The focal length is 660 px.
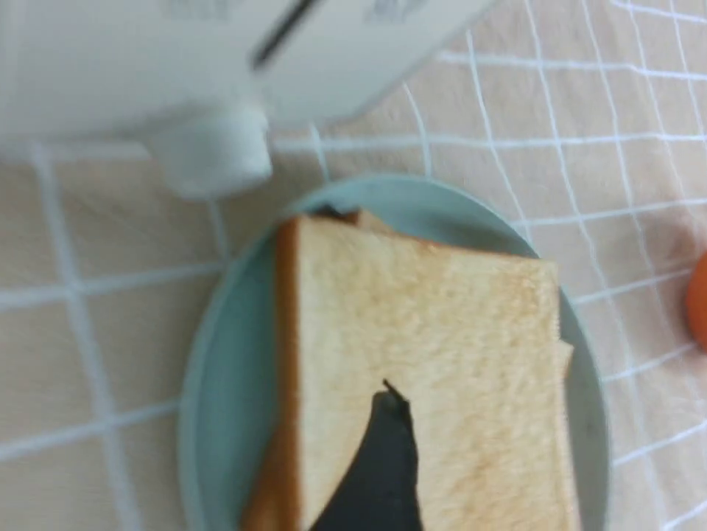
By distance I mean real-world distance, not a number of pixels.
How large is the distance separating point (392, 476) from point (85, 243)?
0.139 m

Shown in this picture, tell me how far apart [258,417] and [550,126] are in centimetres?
24.9

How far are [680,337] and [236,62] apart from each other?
1.139 ft

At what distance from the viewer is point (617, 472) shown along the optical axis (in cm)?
34.8

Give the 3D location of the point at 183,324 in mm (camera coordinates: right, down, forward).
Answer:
(-53, 18, 208)

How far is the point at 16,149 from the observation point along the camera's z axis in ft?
0.612

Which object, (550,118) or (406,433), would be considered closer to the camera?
(406,433)

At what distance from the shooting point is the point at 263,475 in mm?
207

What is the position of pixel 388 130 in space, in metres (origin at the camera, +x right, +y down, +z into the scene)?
(0.015, -0.060, 0.294)

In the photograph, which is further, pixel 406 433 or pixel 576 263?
pixel 576 263

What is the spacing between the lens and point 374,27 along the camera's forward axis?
0.559 feet

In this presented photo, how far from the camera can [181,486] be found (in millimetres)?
202

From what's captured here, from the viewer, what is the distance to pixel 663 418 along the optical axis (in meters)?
0.381

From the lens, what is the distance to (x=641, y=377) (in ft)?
1.229

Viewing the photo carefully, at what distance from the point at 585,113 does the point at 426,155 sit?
0.473 ft

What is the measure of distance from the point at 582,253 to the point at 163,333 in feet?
0.819

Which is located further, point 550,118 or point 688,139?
point 688,139

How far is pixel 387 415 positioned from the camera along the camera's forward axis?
10.8 centimetres

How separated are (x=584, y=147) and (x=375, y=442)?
13.18 inches

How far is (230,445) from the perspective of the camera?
209 mm

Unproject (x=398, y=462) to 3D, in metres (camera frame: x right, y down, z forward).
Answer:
(0.006, 0.028, 0.093)

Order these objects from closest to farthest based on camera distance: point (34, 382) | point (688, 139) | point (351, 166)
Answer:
1. point (34, 382)
2. point (351, 166)
3. point (688, 139)

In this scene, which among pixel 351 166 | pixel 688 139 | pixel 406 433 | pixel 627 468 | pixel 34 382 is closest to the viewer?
pixel 406 433
